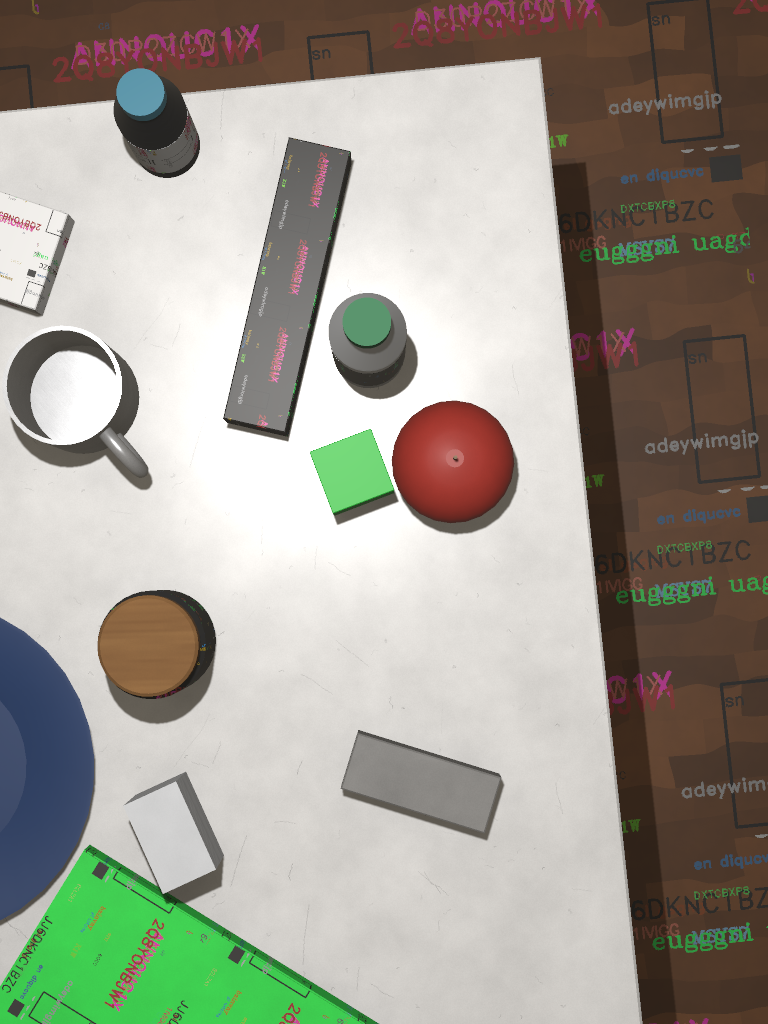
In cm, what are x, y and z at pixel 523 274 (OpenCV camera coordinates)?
(9.8, -16.6, 124.2)

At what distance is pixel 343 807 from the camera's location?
4.032ft

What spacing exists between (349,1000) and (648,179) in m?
1.040

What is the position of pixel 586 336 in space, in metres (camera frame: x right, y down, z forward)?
(0.219, -0.190, 1.923)

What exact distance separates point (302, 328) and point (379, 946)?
1.404 ft

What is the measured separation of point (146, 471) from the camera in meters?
1.188

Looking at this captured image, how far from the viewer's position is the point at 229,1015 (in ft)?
3.939

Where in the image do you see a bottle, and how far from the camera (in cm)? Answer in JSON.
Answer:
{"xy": [368, 339], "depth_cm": 109.1}

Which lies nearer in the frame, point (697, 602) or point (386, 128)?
point (386, 128)

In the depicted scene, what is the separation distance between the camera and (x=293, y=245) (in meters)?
1.206

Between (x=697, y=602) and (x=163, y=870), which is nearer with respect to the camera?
(x=163, y=870)

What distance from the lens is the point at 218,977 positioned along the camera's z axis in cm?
120.1

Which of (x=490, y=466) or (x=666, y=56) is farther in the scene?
(x=666, y=56)

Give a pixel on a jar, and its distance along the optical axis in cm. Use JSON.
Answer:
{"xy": [156, 643], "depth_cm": 113.7}

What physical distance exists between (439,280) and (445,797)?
1.173ft

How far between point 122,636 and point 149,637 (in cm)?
1.7

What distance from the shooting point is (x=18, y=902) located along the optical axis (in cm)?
121.0

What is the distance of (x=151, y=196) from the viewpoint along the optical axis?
1245 millimetres

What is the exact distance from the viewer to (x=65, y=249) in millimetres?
1243
